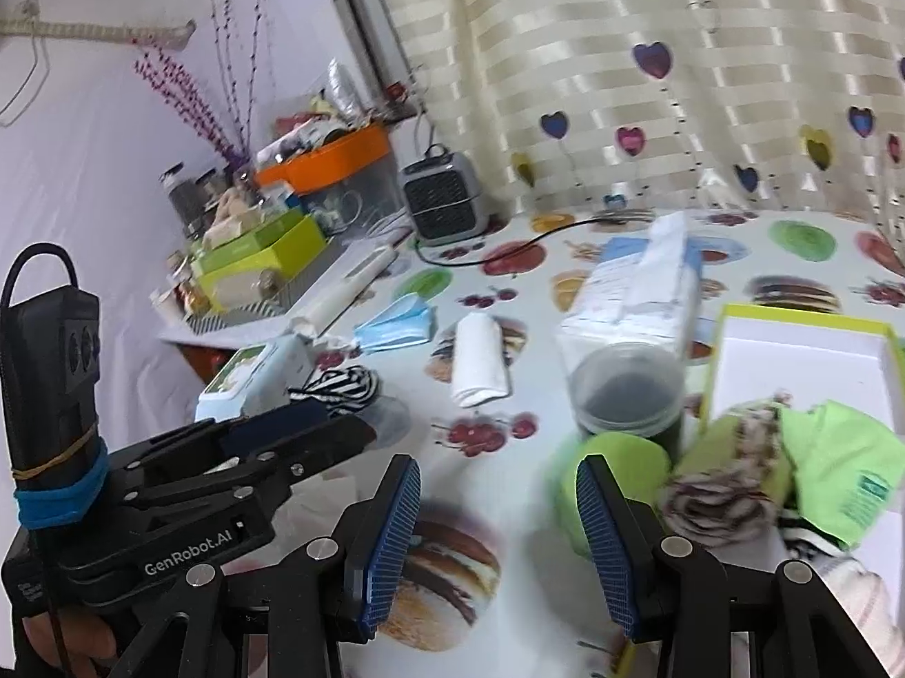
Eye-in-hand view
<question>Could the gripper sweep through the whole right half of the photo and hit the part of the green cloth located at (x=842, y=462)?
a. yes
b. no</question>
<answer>a</answer>
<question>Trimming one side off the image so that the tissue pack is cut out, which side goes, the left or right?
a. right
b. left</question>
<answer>a</answer>
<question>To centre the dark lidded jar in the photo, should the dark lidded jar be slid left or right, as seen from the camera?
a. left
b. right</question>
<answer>a</answer>
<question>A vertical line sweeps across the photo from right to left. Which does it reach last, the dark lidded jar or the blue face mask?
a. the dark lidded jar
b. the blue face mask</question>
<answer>b</answer>
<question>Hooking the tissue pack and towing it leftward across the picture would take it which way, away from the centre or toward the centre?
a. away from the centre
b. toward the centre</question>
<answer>b</answer>
